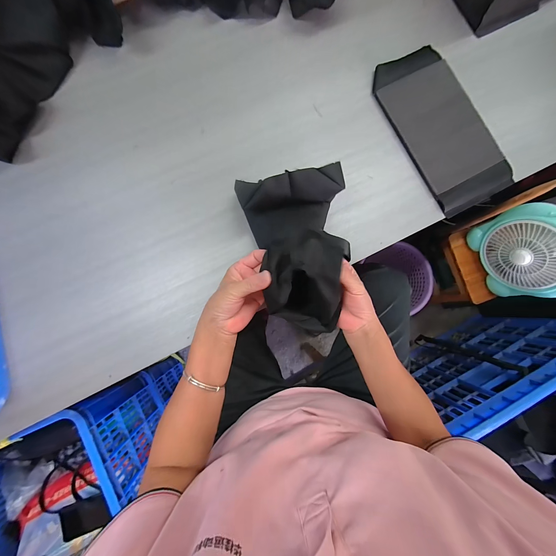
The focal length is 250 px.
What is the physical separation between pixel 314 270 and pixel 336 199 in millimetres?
182

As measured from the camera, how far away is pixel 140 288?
408 millimetres

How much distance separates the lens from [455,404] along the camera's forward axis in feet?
2.20

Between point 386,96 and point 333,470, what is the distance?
573mm

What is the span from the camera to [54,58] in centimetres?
41.4

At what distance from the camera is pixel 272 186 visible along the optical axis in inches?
13.77

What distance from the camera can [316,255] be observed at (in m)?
0.32

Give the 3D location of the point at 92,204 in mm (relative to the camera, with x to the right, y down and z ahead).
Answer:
(-307, -121, 415)

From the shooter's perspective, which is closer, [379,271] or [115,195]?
[115,195]

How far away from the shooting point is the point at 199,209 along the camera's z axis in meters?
0.42

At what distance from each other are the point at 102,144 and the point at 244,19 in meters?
0.34

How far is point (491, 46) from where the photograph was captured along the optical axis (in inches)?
19.30

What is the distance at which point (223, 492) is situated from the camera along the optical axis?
0.835ft

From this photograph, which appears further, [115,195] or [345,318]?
[115,195]

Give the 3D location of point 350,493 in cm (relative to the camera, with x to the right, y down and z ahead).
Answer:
(6.6, 19.6, 22.8)

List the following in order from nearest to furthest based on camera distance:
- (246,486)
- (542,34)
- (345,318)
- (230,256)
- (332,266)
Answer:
(246,486), (332,266), (345,318), (230,256), (542,34)

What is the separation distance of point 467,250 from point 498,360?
1.110ft

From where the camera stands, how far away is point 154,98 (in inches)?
17.41

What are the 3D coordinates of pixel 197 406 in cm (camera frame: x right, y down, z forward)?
(-11.1, 17.6, 34.3)

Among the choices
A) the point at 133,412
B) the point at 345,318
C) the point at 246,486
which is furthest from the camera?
the point at 133,412

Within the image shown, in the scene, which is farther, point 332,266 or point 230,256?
point 230,256

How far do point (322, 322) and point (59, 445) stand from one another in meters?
0.81

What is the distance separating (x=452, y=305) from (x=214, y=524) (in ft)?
3.95
